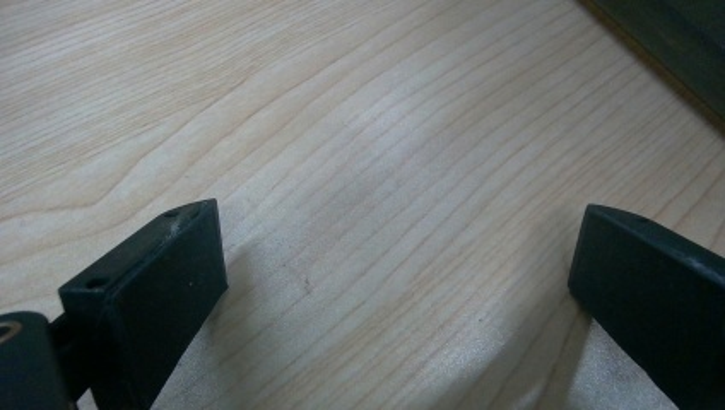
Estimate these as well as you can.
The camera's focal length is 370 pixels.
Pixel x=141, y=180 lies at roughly 10.9 centimetres from the camera.
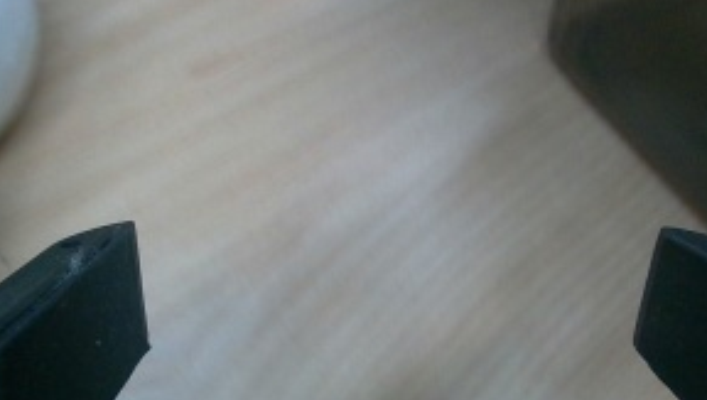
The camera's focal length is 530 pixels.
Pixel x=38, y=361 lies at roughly 6.1 centimetres from the camera.
